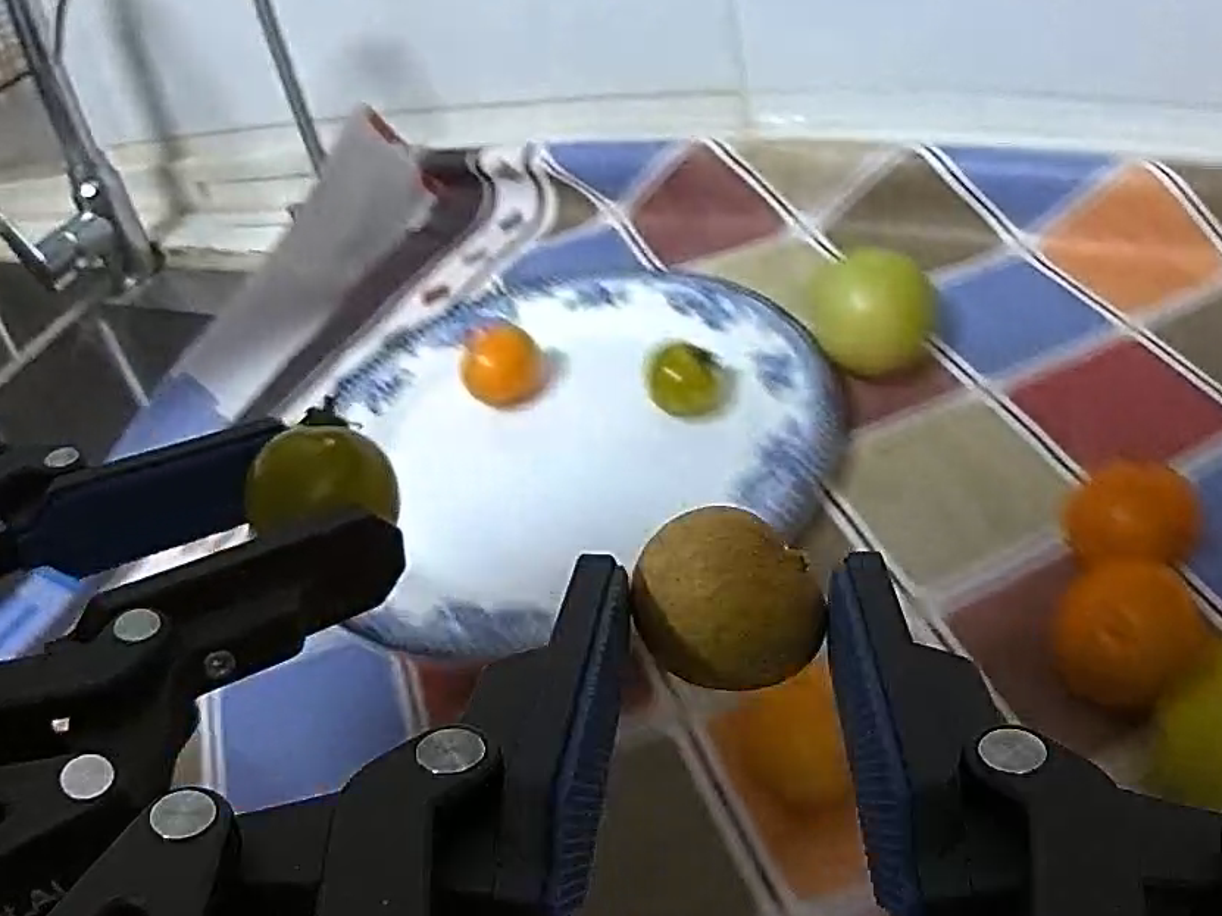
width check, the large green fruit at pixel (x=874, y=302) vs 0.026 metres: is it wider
Yes
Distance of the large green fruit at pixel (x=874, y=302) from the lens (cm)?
The depth is 33.3 centimetres.
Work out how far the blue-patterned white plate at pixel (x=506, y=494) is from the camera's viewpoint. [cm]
32.6 centimetres.
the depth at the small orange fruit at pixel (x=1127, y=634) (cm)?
Maybe 20.5 centimetres.
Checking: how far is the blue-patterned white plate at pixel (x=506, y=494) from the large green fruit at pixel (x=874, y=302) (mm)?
Close to 154 millimetres.
